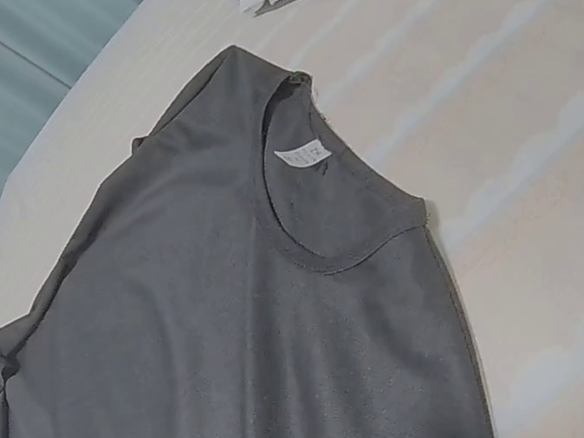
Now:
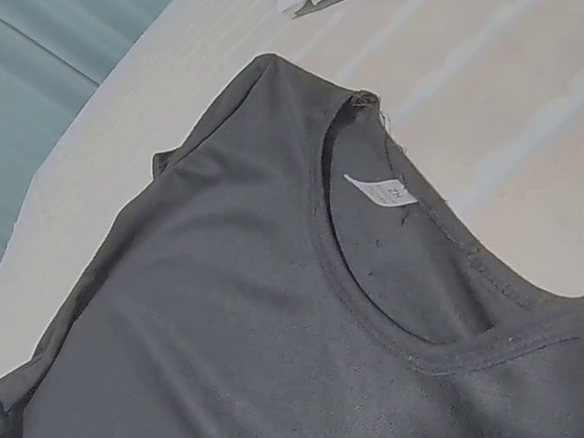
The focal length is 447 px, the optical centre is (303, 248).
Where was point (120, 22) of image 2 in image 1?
[87, 27]
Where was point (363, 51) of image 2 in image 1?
[310, 41]
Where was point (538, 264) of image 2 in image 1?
[434, 183]
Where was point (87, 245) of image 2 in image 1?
[71, 228]
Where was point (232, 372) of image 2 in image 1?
[207, 298]
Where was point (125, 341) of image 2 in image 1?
[112, 296]
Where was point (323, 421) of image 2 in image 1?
[279, 318]
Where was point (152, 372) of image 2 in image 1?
[139, 314]
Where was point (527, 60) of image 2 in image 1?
[434, 39]
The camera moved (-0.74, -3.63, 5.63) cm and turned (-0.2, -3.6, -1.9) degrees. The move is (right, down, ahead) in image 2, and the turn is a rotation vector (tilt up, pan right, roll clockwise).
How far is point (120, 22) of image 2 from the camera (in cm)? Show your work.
Match in image 1: (87, 27)
Lens distortion: too large to triangulate
Estimated depth ≈ 140.3 cm
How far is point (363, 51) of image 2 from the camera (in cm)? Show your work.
Match in image 1: (310, 41)
Lens distortion: too large to triangulate
Estimated depth ≈ 29.6 cm
